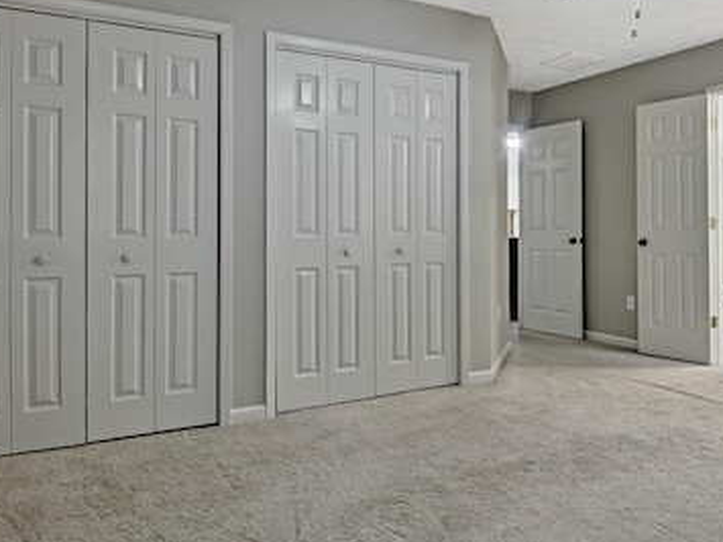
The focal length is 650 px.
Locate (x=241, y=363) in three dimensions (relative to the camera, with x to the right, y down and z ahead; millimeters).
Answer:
(-641, 494, 3708)

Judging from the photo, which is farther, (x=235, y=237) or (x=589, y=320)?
(x=589, y=320)

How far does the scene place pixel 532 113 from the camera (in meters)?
6.58

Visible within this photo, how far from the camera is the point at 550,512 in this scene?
2490mm

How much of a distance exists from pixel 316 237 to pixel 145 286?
969 millimetres

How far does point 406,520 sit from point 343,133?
2.28 metres

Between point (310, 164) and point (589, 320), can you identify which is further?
point (589, 320)

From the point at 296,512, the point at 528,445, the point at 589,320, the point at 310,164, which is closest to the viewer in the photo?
the point at 296,512

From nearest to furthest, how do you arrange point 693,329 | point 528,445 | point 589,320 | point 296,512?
point 296,512
point 528,445
point 693,329
point 589,320

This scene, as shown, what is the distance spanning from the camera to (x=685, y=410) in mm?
3733

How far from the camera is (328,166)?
12.8ft

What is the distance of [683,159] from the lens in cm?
493

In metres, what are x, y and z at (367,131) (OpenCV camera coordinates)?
(0.05, -0.87, 3.99)

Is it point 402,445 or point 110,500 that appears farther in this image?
point 402,445

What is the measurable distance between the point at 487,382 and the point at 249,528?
7.80 feet

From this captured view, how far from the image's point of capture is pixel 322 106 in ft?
12.6

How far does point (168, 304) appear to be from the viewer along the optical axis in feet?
11.6

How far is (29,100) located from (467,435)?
269cm

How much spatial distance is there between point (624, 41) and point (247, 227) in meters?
3.24

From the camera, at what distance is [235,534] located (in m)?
2.43

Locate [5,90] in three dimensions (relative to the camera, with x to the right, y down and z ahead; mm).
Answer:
(-1638, -845, 3131)

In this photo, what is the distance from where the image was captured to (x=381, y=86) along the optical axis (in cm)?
401

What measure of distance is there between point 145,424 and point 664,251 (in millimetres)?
4033
